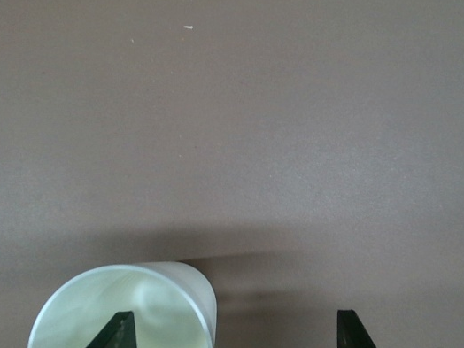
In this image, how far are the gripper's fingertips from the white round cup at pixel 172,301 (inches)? 2.8 inches in a straight line.
